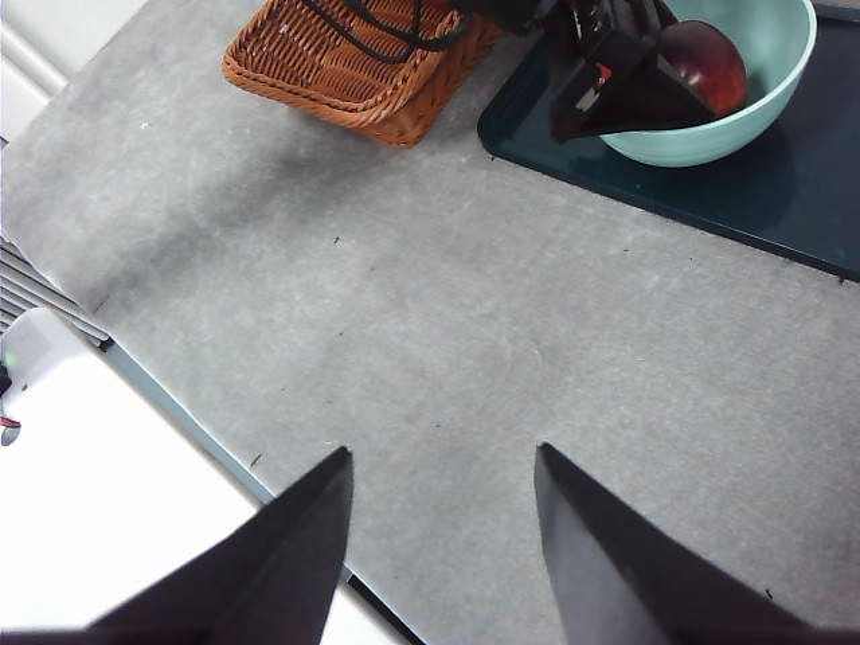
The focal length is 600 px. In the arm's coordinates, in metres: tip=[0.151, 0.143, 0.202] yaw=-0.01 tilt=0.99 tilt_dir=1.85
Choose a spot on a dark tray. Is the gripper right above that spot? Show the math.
Dark tray: at (784, 195)
Where the gripper would land: (605, 593)
Offset right in the picture ≈ 0.118 m
Offset up in the picture ≈ 0.184 m
Picture right, in the arm's axes = (cos(yaw), sin(yaw)) = (cos(-0.01), sin(-0.01)) = (1.000, -0.010)
Picture up, in the arm's axes = (-sin(yaw), cos(yaw)) = (0.010, 1.000)
Move = offset right × picture right + offset up × picture up = 0.118 × (1.000, -0.010) + 0.184 × (0.010, 1.000) = (0.120, 0.183) m
Goal = tip + move = (0.151, 0.143) + (0.120, 0.183) = (0.271, 0.326) m
Length of the move = √(0.120² + 0.183²) = 0.219 m
Lined up (within 0.02 m)? 0.219 ≥ 0.02, so no
